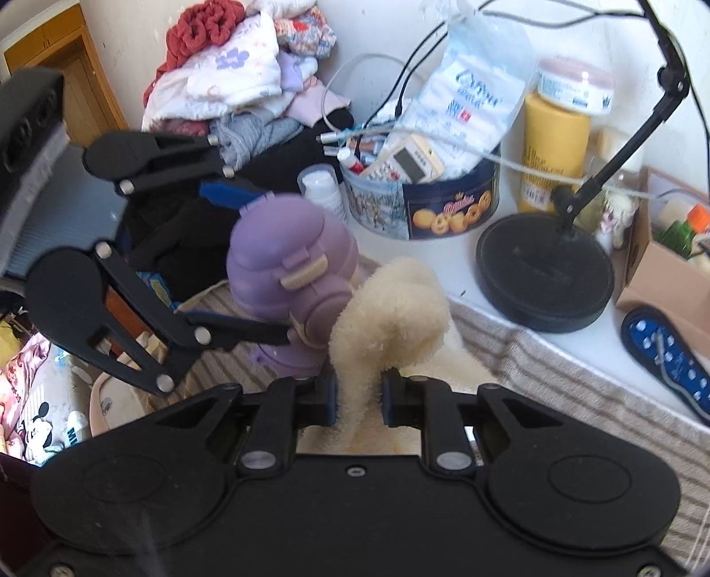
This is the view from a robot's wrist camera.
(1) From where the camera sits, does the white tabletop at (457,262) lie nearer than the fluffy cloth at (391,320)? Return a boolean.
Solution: False
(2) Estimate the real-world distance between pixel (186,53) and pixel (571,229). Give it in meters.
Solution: Approx. 0.625 meters.
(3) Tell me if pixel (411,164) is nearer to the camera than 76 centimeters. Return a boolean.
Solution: True
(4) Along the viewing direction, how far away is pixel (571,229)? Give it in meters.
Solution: Approx. 0.319 meters.
